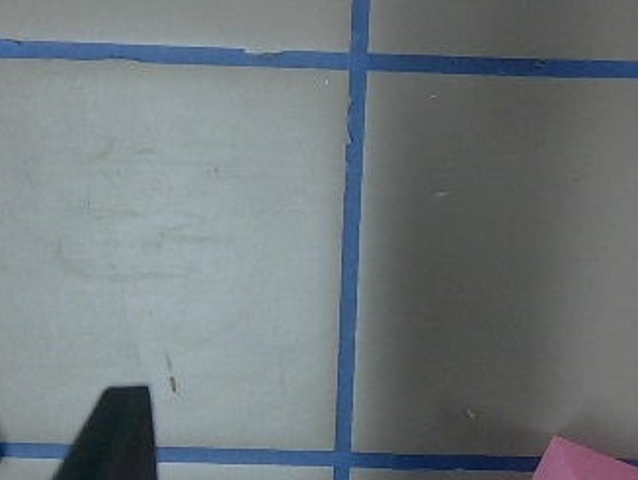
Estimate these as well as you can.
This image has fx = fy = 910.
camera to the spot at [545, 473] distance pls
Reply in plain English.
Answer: I'd estimate 532 mm.
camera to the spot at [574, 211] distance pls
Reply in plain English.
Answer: I'd estimate 514 mm.
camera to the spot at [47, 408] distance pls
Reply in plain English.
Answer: I'd estimate 551 mm.
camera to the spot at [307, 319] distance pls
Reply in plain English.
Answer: I'd estimate 533 mm.
